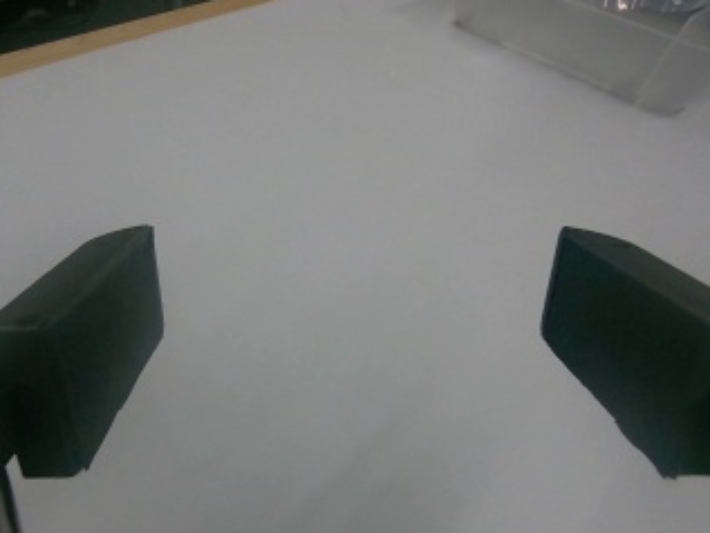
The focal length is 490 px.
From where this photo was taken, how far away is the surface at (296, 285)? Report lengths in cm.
22.7
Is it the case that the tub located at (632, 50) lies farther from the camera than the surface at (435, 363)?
yes
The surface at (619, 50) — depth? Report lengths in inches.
14.7
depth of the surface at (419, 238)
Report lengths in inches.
10.2
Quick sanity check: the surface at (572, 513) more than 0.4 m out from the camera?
no
